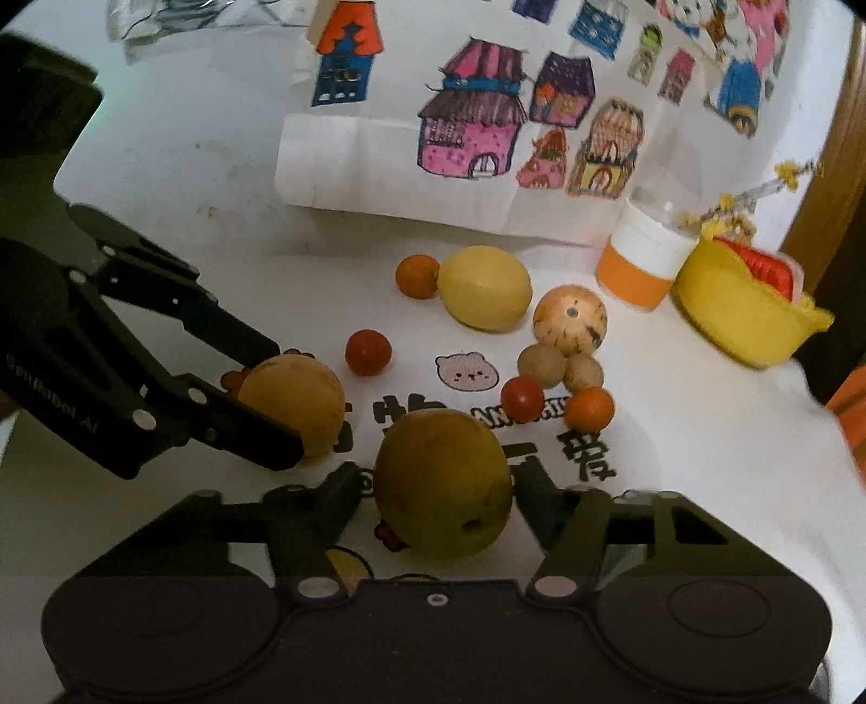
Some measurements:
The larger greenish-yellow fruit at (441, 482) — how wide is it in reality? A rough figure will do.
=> 2 inches
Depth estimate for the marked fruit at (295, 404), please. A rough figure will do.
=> 6 inches
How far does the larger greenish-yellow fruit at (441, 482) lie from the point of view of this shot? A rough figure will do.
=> 5 inches
